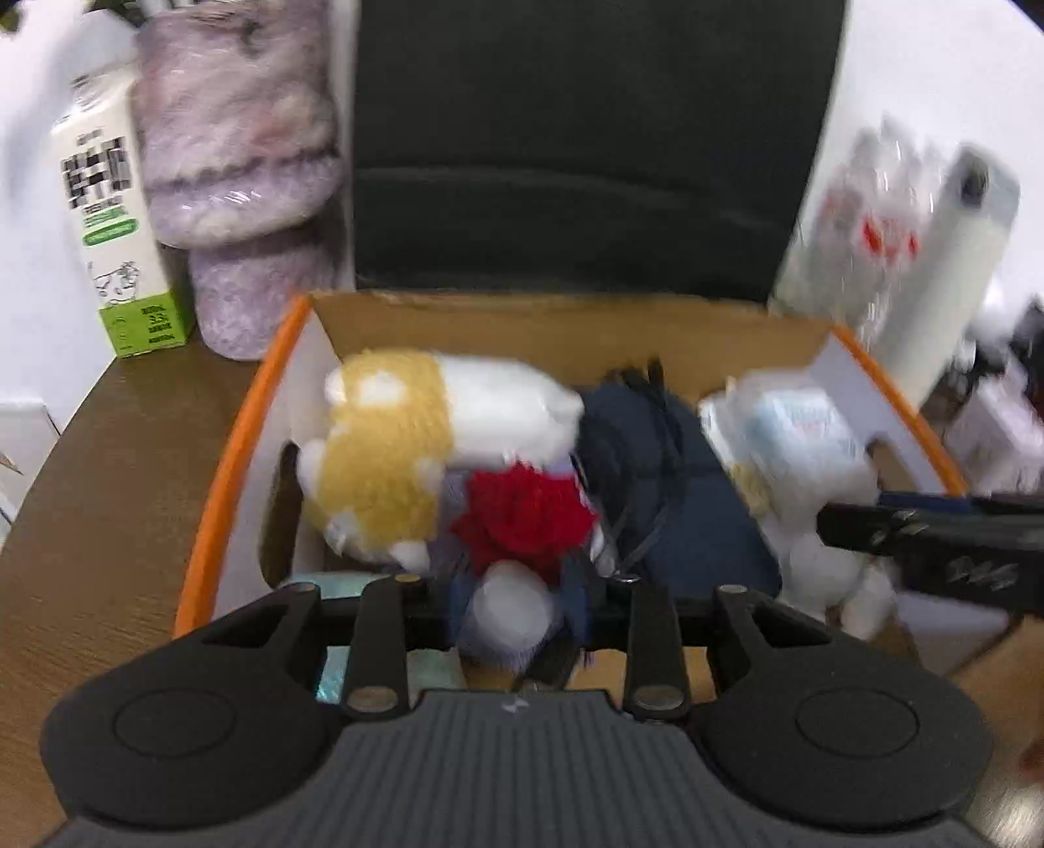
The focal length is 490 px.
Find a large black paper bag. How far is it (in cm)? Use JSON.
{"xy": [588, 144], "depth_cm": 21.2}
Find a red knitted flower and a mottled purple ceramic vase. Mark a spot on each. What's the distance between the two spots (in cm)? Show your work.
Red knitted flower: pixel (522, 516), depth ≈ 18.6 cm
Mottled purple ceramic vase: pixel (242, 164), depth ≈ 19.4 cm
Offset across the image ≈ 22.7 cm
Depth offset = 19.4 - 18.6 = 0.8 cm
Straight-line distance = √(offset across the image² + depth offset²) = √(22.7² + 0.8²) = 22.7 cm
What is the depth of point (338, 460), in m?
0.171
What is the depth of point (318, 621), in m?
0.086
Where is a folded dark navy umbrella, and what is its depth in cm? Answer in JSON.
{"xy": [660, 483], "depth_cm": 20.6}
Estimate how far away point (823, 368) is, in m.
0.272
